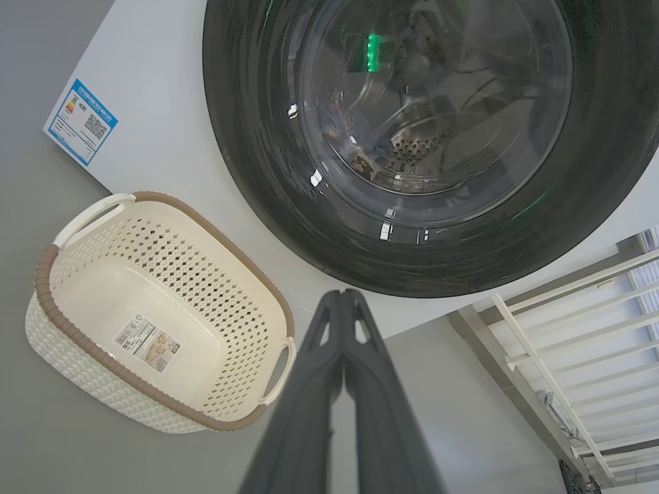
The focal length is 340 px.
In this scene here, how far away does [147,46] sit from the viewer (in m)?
0.373

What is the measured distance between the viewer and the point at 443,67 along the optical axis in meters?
0.358

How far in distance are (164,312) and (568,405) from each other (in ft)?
6.676

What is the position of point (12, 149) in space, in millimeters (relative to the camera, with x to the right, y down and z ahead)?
(-423, -130, 452)

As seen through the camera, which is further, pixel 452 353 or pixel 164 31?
pixel 452 353

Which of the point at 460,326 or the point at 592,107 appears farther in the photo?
the point at 460,326

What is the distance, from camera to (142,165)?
0.467 metres

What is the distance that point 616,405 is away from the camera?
1590mm

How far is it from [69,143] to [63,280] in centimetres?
19.7

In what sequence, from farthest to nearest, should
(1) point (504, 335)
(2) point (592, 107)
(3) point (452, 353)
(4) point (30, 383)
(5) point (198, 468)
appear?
(1) point (504, 335) > (3) point (452, 353) > (5) point (198, 468) > (4) point (30, 383) > (2) point (592, 107)

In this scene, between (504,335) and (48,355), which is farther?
(504,335)

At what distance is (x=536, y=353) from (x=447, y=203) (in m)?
1.585

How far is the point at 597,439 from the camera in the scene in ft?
5.731

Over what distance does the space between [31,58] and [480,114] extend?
2.211 ft

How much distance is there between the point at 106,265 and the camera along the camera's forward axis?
1.551 ft

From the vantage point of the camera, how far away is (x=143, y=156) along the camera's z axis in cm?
45.8

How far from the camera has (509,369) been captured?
1624mm

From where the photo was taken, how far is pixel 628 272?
1.254 metres

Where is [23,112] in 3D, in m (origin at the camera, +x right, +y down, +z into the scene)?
(-0.437, -0.193, 0.482)

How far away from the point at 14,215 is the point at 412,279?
50.7 cm

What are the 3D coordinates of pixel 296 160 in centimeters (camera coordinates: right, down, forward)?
(-3.9, -10.3, 40.1)

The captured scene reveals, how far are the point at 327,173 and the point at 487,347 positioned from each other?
144.8 centimetres

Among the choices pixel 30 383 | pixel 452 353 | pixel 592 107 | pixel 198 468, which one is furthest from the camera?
pixel 452 353
